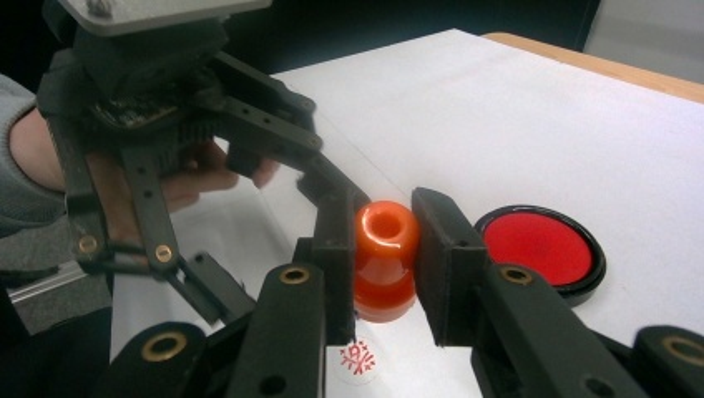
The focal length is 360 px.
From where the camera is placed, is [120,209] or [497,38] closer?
[120,209]

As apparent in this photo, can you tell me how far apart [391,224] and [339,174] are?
0.099 metres

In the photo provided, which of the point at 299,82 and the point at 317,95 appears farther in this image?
the point at 299,82

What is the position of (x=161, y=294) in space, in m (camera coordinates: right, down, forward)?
(-0.112, 0.057, 0.213)

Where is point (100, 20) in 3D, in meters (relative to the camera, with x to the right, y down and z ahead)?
(-0.065, -0.046, 0.092)

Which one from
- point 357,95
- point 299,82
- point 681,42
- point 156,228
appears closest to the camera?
point 156,228

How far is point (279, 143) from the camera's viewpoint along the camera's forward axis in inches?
6.60

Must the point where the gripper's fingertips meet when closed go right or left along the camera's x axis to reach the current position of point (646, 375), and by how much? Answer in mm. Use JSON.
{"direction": "right", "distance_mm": 35}

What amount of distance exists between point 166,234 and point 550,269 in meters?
0.182

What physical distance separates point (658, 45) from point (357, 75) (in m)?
1.449

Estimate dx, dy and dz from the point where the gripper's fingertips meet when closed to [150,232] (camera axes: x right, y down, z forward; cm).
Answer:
(-7.9, 0.5, 1.2)

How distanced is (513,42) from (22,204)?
0.602 m

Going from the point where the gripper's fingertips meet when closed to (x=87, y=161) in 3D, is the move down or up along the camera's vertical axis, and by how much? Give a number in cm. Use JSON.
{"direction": "up", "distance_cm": 2.0}

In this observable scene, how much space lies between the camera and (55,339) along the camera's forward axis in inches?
11.84

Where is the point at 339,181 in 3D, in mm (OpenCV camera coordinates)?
(-6, -8, 180)

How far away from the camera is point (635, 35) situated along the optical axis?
134.4 centimetres

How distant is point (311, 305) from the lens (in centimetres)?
5.9

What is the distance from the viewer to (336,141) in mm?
331

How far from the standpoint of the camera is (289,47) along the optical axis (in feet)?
1.668

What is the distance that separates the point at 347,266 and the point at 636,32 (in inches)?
69.80

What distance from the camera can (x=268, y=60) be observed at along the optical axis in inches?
19.76

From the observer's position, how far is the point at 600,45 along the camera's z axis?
4.777 feet

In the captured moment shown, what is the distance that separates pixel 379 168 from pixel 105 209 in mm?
202

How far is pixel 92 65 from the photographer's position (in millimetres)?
117

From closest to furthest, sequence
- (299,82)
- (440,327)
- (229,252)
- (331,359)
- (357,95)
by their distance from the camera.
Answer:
(440,327)
(331,359)
(229,252)
(357,95)
(299,82)

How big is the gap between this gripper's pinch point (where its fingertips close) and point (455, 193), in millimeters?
165

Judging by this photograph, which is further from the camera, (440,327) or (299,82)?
(299,82)
